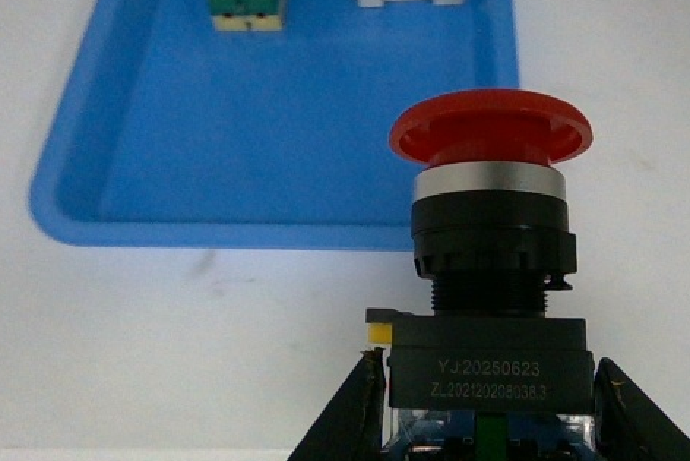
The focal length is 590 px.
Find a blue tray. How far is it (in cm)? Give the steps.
Location: (198, 135)
Edge pixels: (76, 61), (515, 61)
Size in pixels = 515 - 76 = 439 px
Real size ~ 26.6 cm
Distance = focal length * real size / size in pixels = 590 * 26.6 / 439 = 35.7 cm
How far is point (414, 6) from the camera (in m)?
0.41
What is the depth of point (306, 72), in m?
0.39
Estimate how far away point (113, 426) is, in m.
0.29
